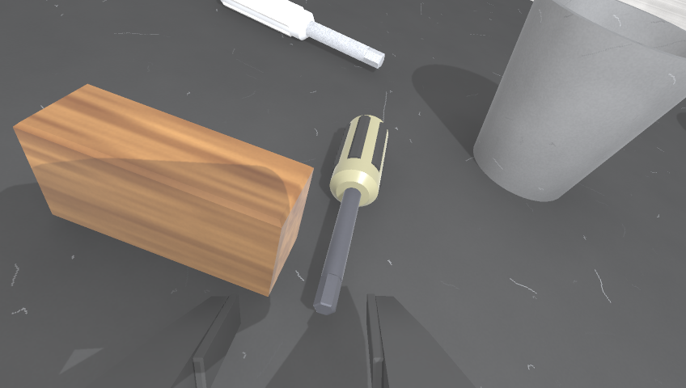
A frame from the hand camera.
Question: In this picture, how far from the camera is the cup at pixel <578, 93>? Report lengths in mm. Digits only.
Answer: 139

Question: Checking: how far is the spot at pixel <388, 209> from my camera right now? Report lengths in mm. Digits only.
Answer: 153

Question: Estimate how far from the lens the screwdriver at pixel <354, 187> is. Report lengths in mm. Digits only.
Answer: 137

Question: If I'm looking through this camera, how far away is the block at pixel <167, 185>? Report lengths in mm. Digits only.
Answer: 91

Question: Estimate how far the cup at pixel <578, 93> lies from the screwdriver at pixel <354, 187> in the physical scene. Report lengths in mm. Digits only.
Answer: 89

